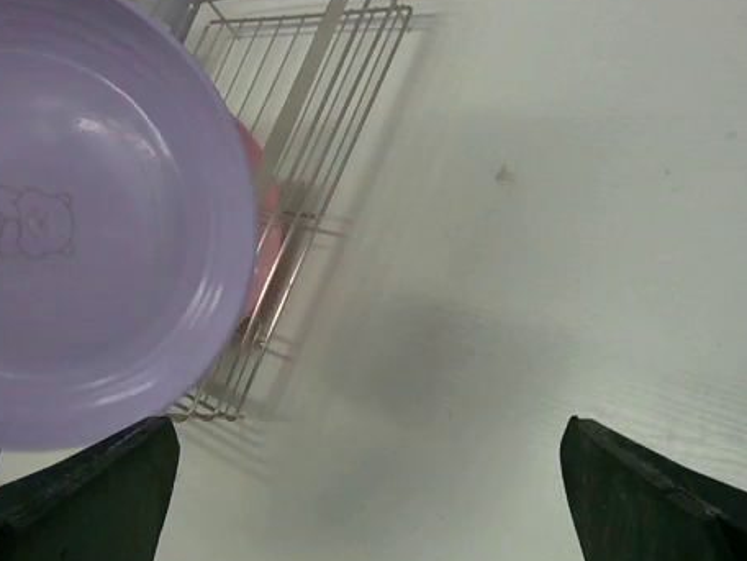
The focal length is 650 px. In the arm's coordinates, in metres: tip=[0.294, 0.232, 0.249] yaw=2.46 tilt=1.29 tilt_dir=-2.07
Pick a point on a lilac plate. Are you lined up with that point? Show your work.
Lilac plate: at (43, 212)
Spot straight below the gripper: (622, 525)
Gap right in the picture ≈ -0.160 m
Gap up in the picture ≈ 0.115 m
Picture right, in the arm's axes = (cos(yaw), sin(yaw)) = (cos(2.46), sin(2.46)) = (-0.777, 0.630)
Picture up, in the arm's axes = (-sin(yaw), cos(yaw)) = (-0.630, -0.777)
Move = gap right × picture right + gap up × picture up = -0.160 × (-0.777, 0.630) + 0.115 × (-0.630, -0.777) = (0.052, -0.190) m
Goal = tip + move = (0.294, 0.232) + (0.052, -0.190) = (0.346, 0.042) m
Distance to move = √(0.052² + (-0.190)²) = 0.197 m
Lined up (within 0.02 m)? 0.197 ≥ 0.02, so no
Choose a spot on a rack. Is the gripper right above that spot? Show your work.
Rack: at (323, 48)
Spot straight below the gripper: (622, 525)
Gap right in the picture ≈ -0.127 m
Gap up in the picture ≈ 0.314 m
Picture right, in the arm's axes = (cos(yaw), sin(yaw)) = (cos(2.46), sin(2.46)) = (-0.777, 0.630)
Picture up, in the arm's axes = (-sin(yaw), cos(yaw)) = (-0.630, -0.777)
Move = gap right × picture right + gap up × picture up = -0.127 × (-0.777, 0.630) + 0.314 × (-0.630, -0.777) = (-0.099, -0.324) m
Goal = tip + move = (0.294, 0.232) + (-0.099, -0.324) = (0.195, -0.092) m
Distance to move = √((-0.099)² + (-0.324)²) = 0.339 m
Lined up (within 0.02 m)? 0.339 ≥ 0.02, so no
